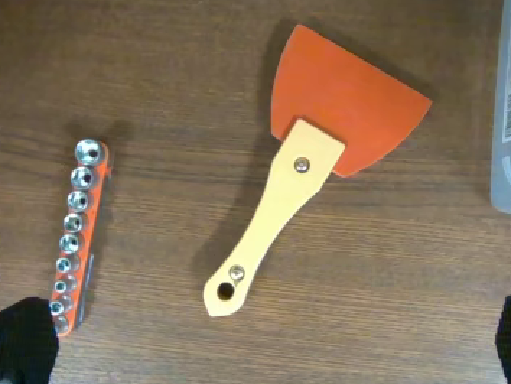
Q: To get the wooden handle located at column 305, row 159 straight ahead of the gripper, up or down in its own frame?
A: down
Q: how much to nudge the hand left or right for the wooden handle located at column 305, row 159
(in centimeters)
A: 1.6 cm right
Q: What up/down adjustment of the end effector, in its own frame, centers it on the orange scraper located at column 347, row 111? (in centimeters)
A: 3.2 cm down
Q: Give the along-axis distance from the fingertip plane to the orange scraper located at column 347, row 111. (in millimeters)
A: around 202 mm
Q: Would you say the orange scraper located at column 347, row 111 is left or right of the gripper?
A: right
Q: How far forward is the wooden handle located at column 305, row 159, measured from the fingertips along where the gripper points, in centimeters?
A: around 18.6 cm
